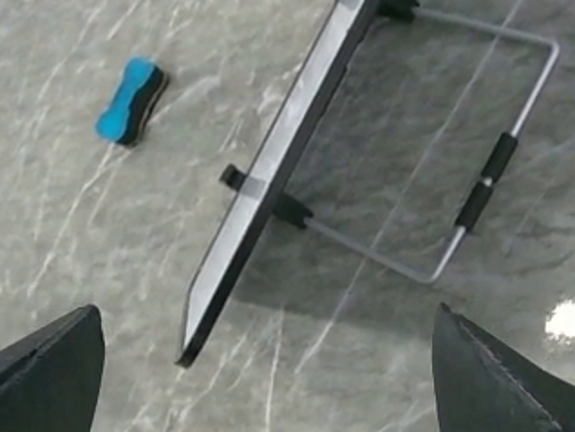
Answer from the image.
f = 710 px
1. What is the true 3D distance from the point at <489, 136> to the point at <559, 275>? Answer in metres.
0.092 metres.
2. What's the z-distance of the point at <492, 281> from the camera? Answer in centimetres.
37.4 centimetres.
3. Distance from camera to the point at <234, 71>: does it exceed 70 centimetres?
No.
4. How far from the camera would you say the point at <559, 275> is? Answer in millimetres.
355 millimetres.
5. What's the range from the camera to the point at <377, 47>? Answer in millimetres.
471 millimetres.
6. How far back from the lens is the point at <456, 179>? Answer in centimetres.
40.6 centimetres.
